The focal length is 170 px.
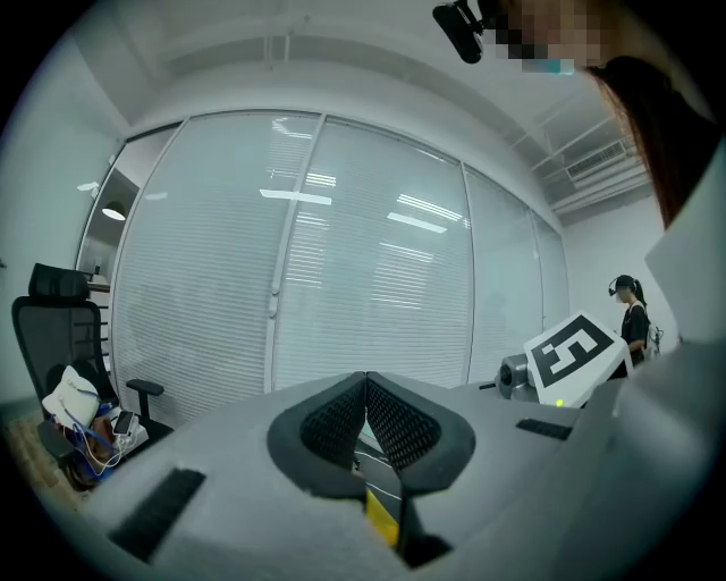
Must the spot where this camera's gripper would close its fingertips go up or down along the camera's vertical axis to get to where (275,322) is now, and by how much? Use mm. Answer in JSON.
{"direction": "down", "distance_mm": 90}

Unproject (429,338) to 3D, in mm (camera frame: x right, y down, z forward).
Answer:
(347, 264, 848)

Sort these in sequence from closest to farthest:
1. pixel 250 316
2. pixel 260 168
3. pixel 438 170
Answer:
pixel 250 316, pixel 260 168, pixel 438 170

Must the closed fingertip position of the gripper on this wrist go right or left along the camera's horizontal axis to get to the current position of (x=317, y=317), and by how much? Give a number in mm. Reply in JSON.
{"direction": "left", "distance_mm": 209}

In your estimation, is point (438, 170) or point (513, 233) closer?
point (438, 170)

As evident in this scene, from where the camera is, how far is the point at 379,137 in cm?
93.0

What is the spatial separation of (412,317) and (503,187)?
1.572 meters

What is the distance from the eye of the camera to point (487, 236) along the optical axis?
104.9 cm

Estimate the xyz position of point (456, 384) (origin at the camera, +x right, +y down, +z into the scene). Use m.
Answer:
(0.555, 0.571, 0.869)

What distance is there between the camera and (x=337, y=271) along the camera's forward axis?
76.7 cm

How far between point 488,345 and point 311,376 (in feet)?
3.558

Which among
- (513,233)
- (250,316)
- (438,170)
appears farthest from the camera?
(513,233)

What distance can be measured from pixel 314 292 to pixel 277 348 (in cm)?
29.4

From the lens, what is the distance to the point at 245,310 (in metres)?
0.647

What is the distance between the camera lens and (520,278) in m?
1.113

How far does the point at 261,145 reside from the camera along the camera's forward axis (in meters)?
0.725

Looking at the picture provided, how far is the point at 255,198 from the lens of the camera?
70.0 centimetres

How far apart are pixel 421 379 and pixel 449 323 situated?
34.1 centimetres

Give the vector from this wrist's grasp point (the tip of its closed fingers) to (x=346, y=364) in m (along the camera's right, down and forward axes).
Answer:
(-0.083, 0.290, 0.620)

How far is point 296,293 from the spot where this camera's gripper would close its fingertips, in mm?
669

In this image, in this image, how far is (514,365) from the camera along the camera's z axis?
0.102m

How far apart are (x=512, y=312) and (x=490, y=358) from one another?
40.1 centimetres

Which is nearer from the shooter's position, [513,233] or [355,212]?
[355,212]

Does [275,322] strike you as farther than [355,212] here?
No

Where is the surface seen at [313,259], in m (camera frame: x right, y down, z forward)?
(-0.223, -0.132, 0.745)

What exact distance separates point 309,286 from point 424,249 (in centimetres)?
63.4

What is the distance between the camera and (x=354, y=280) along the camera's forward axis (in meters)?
0.782
